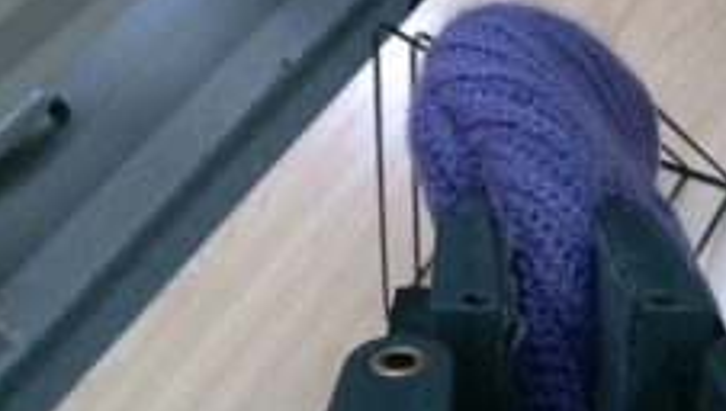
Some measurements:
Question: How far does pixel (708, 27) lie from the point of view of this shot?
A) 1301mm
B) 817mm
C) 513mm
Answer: C

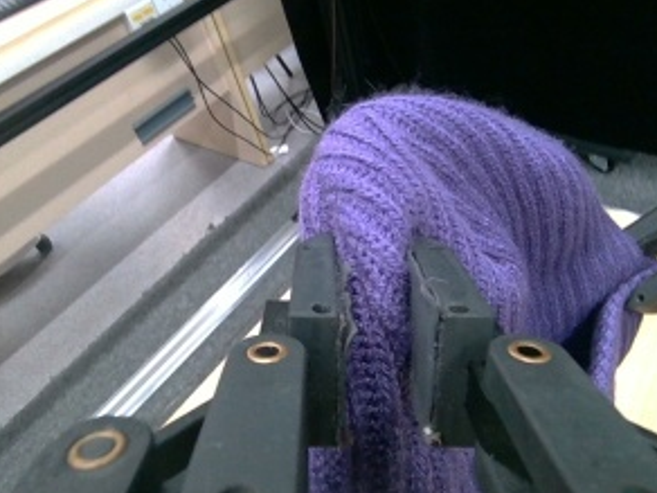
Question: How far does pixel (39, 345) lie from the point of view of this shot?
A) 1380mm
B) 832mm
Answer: A

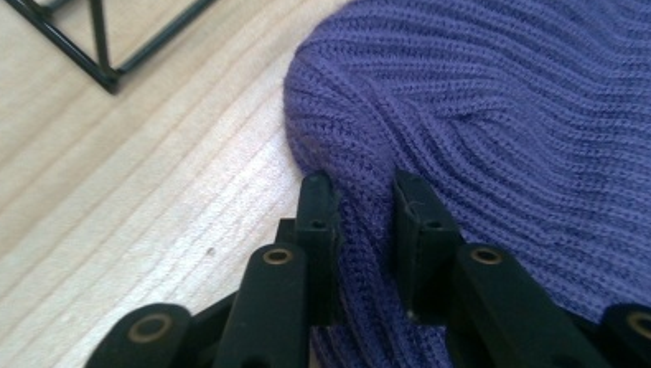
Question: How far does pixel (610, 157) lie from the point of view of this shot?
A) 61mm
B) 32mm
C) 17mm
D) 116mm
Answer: D

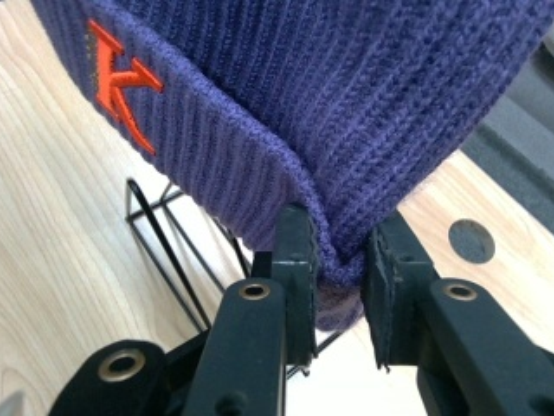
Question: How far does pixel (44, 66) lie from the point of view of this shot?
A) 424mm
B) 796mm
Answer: A

